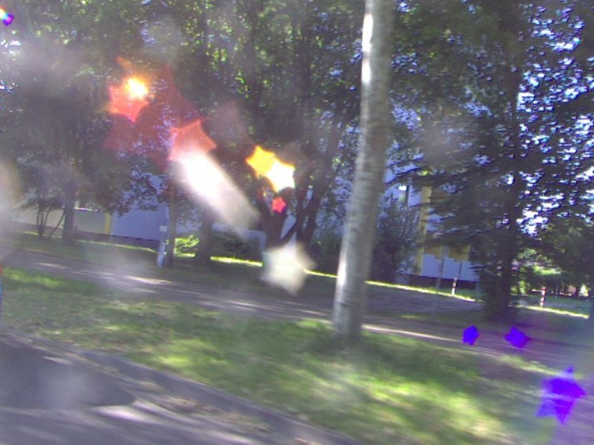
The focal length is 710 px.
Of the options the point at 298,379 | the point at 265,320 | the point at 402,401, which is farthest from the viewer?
the point at 265,320

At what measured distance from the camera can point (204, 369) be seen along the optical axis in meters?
8.35

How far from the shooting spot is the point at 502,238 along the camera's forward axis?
657 inches

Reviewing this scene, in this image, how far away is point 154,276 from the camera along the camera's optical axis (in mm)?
21773

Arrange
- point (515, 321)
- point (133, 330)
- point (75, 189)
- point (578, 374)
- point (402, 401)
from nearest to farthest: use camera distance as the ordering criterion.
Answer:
point (402, 401) < point (578, 374) < point (133, 330) < point (515, 321) < point (75, 189)

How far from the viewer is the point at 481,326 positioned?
53.6 feet

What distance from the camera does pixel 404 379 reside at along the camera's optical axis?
8.76 m

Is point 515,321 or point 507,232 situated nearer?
point 507,232

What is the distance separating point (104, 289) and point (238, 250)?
25.9m

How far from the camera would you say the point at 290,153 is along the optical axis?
23.3 meters

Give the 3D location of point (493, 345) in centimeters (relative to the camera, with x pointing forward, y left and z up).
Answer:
(1391, -396, -238)

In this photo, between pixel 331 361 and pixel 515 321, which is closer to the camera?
pixel 331 361

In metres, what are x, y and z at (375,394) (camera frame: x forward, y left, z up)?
(7.60, -0.86, -1.80)

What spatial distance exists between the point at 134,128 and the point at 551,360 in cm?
2329

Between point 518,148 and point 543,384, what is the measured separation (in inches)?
370

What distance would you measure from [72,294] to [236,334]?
549cm

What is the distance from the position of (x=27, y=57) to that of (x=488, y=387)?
23.7 meters

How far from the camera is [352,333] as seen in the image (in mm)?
9930

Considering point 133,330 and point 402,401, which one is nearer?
point 402,401

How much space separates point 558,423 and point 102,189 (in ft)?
94.0

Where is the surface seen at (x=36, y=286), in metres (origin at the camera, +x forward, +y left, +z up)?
(15.37, 5.36, -1.31)

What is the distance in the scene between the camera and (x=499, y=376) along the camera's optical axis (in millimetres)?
9568

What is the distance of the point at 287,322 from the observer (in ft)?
42.7
